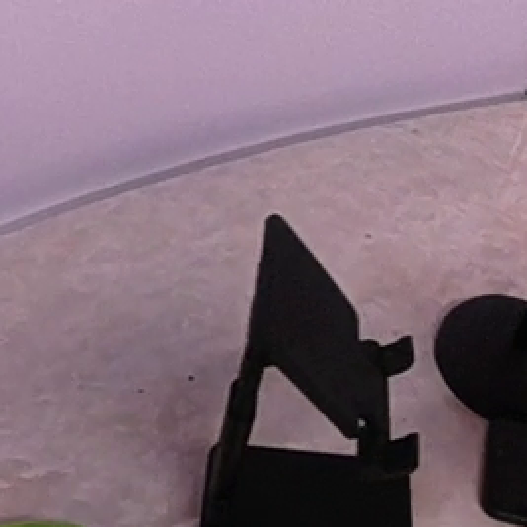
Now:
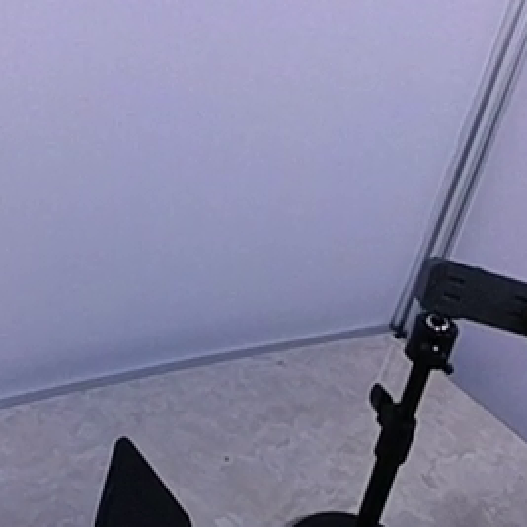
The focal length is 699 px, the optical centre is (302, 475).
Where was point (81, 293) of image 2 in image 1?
[187, 64]
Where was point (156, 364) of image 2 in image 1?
[276, 137]
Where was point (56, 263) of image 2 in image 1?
[155, 33]
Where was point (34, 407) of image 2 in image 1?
[143, 193]
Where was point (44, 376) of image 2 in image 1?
[151, 158]
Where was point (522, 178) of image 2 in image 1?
out of view
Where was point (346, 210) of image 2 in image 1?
out of view
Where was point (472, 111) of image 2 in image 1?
out of view
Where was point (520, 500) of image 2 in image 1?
out of view
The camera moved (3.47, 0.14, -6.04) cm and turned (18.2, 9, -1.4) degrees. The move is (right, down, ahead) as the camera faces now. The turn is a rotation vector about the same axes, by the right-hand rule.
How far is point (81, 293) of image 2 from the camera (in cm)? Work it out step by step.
Match in image 1: (187, 64)
Lens distortion: too large to triangulate
Depth ≈ 60.3 cm
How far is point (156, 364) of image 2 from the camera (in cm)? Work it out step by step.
Match in image 1: (276, 137)
Lens distortion: too large to triangulate
Depth ≈ 72.0 cm
